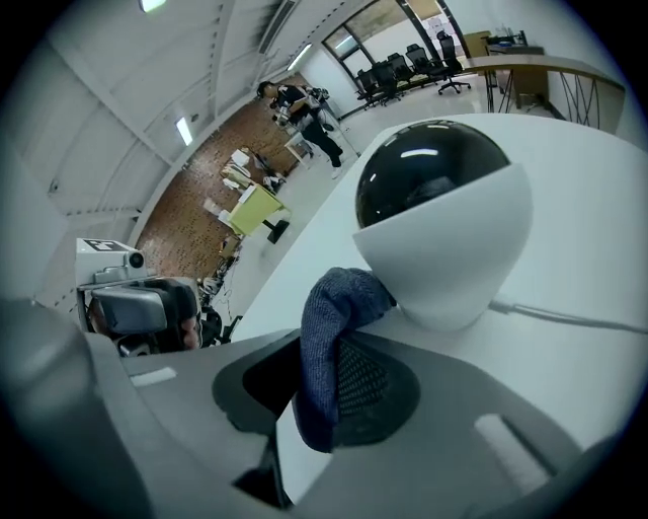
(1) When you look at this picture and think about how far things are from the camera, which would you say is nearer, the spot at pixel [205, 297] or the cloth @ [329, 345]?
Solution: The cloth @ [329, 345].
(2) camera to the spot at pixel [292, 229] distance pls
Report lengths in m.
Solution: 2.20 m.
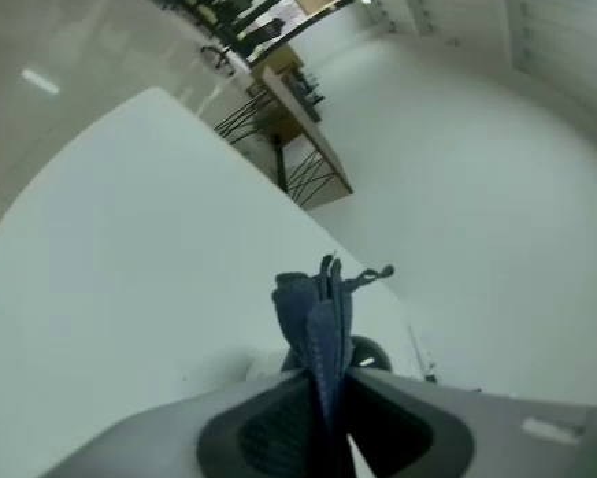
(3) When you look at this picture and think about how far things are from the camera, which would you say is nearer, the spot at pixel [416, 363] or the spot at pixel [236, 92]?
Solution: The spot at pixel [416, 363].
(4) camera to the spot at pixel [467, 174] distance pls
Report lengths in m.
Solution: 1.06 m.
